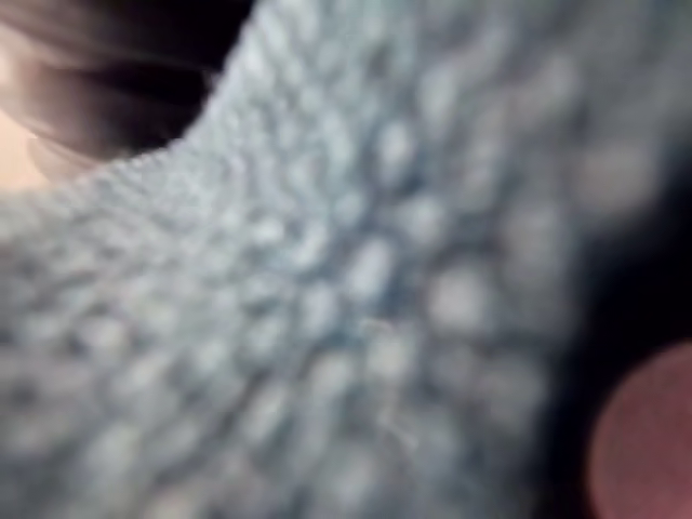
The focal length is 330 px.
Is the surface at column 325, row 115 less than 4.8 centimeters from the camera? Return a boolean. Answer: false
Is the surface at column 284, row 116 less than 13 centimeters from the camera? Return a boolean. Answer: true
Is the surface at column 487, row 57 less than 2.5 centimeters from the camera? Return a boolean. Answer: false
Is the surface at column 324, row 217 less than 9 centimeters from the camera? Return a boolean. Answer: true
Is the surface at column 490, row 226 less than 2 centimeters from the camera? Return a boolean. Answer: false
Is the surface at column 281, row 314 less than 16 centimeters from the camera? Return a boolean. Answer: true
